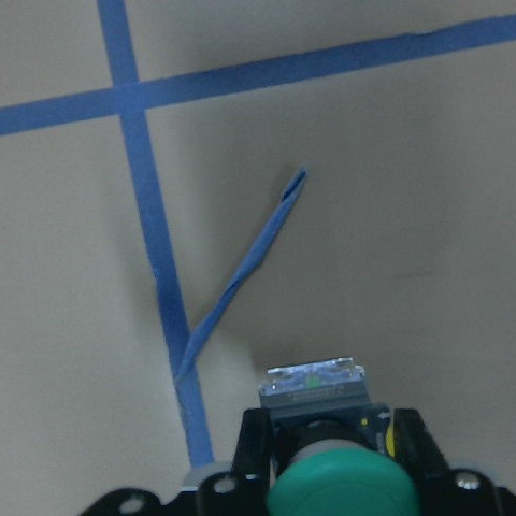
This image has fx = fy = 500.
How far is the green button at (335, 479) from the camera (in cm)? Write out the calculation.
Physical span ~ 3.1 cm
Opposite edges: (276, 479), (411, 479)
Apparent span = 411 - 276 = 135 px
Depth = focal length * physical span / apparent span = 500 * 3.1 / 135 = 11.5 cm
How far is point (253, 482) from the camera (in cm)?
11.3
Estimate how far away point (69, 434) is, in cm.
20.0
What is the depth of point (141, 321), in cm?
19.6
